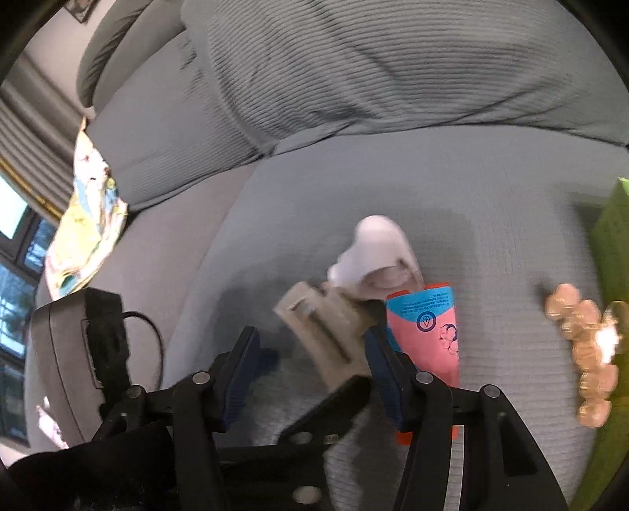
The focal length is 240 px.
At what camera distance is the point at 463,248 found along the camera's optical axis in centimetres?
15.1

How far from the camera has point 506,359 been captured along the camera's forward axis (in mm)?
102

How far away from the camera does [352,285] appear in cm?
14.2

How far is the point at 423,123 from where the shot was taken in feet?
0.736

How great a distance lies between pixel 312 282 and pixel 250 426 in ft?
0.425

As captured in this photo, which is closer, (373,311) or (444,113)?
(373,311)

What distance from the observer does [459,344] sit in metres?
0.123

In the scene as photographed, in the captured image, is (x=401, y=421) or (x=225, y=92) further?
(x=225, y=92)

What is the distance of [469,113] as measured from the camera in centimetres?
18.6

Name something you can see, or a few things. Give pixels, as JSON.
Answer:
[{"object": "window", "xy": [16, 252]}]

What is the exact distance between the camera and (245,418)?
0.160 m

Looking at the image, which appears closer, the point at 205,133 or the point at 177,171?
the point at 205,133

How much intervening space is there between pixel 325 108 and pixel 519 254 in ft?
0.848

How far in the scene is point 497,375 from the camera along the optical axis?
0.101m

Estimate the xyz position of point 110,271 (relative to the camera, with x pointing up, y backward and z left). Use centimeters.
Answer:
(-1.1, -48.7, 55.1)

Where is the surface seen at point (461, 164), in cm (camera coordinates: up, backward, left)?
(9.9, -18.3, -14.3)

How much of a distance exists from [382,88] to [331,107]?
68mm

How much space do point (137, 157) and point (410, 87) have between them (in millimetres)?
521
